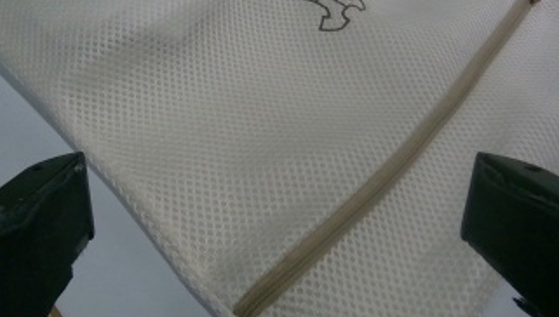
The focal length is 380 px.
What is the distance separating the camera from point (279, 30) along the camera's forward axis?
24.7 cm

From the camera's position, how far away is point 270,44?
24.1 cm

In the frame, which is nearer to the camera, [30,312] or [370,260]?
[30,312]

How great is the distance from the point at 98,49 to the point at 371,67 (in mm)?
164

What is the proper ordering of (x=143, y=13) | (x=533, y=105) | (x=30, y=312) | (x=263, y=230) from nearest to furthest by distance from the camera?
(x=30, y=312), (x=263, y=230), (x=143, y=13), (x=533, y=105)

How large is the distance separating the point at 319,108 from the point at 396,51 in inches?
2.87

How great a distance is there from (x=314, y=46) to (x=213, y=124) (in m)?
0.089

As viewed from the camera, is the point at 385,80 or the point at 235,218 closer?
the point at 235,218

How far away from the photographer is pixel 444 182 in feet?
0.688

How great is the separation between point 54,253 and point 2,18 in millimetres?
218

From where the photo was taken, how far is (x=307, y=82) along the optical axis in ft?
0.759

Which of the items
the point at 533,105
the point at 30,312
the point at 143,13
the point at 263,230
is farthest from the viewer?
the point at 533,105

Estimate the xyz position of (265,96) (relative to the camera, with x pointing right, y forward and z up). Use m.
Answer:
(-0.009, 0.221, 0.036)

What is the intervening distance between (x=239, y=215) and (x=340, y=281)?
54 mm

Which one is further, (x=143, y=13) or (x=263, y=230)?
(x=143, y=13)

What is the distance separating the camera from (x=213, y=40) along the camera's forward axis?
0.228m

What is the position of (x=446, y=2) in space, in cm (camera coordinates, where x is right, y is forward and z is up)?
(12.7, 29.7, 12.0)

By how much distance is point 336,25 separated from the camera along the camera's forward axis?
257mm

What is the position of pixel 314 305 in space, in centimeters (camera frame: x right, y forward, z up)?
(1.4, 16.4, -6.2)

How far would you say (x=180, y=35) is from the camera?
0.219m

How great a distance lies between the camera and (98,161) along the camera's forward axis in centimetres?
18.5

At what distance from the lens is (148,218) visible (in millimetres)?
174

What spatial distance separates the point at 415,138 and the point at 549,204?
149 mm
